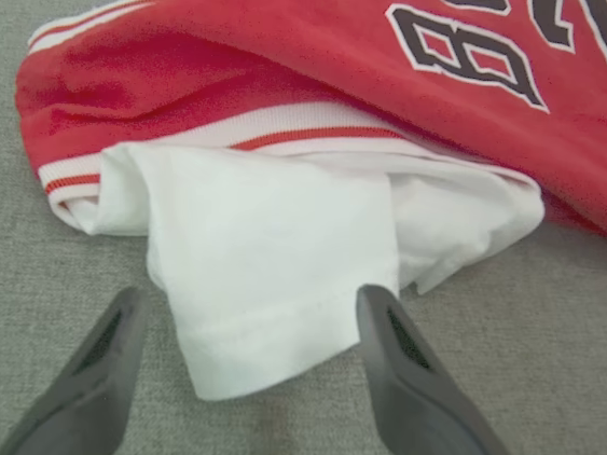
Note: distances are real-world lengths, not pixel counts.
Prompt: Say how far the spot at pixel column 41, row 363 is from the spot at pixel column 64, row 86. Answer in a sentence.
Response: The straight-line distance between the spot at pixel column 41, row 363 and the spot at pixel column 64, row 86 is 0.082 m.

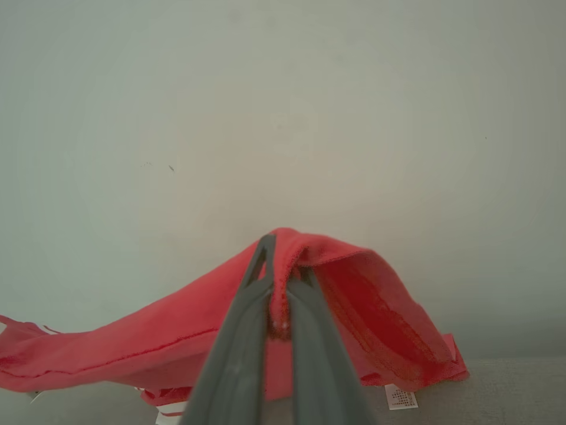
Prompt: Say how far the spot at pixel column 467, row 265 is from the spot at pixel column 255, row 85. Answer in a sentence.
Response: The straight-line distance between the spot at pixel column 467, row 265 and the spot at pixel column 255, row 85 is 0.309 m.

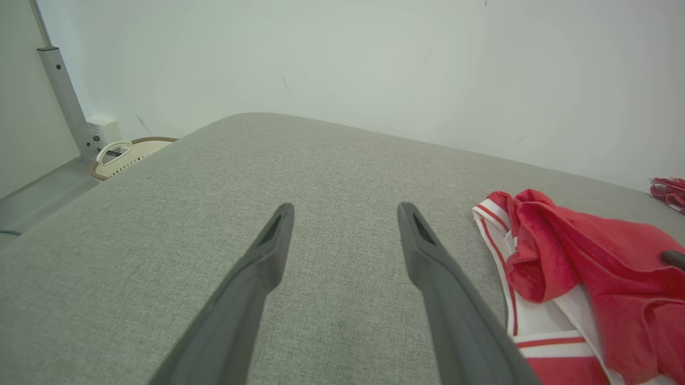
Prompt: Say how far the spot at pixel column 233, row 83 is from the spot at pixel column 360, row 185. Answer in a sentence.
Response: The straight-line distance between the spot at pixel column 233, row 83 and the spot at pixel column 360, row 185 is 0.523 m.

